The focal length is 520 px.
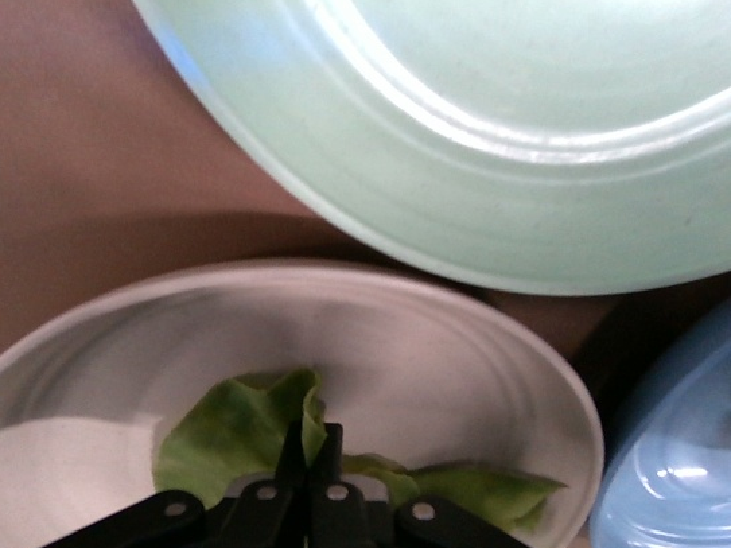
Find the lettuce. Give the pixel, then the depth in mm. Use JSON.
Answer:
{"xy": [230, 435], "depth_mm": 152}

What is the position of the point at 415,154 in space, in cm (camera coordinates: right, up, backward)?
(1.1, 2.5, -11.1)

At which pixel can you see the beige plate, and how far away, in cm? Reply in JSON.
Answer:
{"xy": [61, 362], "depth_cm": 13.4}

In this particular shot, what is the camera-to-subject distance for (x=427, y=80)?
10.8cm

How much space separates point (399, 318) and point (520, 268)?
3.9cm

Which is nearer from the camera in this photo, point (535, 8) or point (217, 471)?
point (535, 8)

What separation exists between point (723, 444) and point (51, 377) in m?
0.23

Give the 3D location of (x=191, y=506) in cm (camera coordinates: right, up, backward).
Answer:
(-3.7, -5.0, -11.0)

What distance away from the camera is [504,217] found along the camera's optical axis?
11.9 cm

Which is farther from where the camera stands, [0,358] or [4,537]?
[4,537]

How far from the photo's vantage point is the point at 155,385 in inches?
5.85

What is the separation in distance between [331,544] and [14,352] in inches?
3.02

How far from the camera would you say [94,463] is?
15.8 centimetres

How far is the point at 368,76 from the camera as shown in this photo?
0.10 meters

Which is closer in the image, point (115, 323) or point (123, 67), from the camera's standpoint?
point (123, 67)

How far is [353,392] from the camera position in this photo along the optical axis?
0.531ft

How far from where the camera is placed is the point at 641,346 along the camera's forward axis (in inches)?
6.71

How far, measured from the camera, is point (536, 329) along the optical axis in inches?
6.34

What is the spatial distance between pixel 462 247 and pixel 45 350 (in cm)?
10.1
